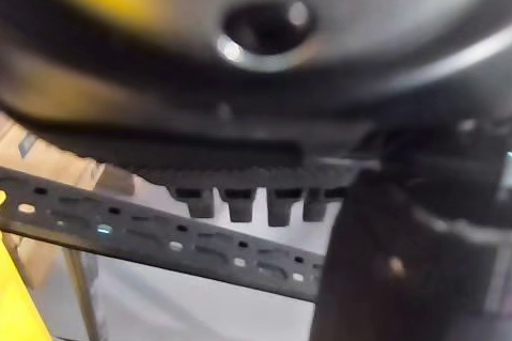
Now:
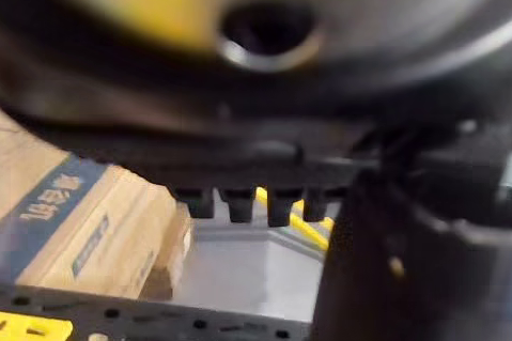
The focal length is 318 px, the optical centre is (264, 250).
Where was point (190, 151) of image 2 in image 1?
on the gripper
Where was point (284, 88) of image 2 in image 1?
on the gripper
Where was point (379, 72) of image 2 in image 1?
on the gripper
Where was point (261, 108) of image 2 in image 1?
on the gripper
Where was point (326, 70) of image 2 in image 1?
on the gripper
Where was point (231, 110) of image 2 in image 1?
on the gripper
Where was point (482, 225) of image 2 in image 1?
on the gripper
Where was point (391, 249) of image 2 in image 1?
on the gripper
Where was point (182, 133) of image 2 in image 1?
on the gripper
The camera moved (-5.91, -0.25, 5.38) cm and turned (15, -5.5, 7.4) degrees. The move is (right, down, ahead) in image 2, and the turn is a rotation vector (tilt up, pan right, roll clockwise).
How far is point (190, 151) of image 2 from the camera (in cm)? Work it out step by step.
Match in image 1: it moves with the camera, so can't triangulate
Estimated depth ~ 5.3 cm
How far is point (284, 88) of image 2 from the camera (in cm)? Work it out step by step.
Match in image 1: it moves with the camera, so can't triangulate
Estimated depth ~ 4.3 cm
